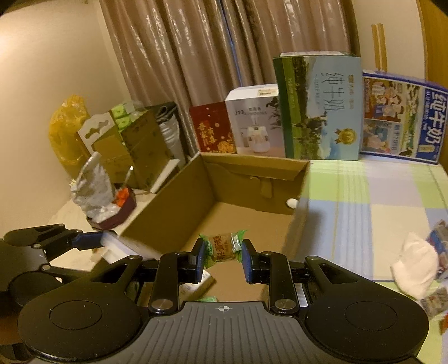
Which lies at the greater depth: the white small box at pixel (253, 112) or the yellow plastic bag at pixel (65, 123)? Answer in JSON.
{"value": "yellow plastic bag"}
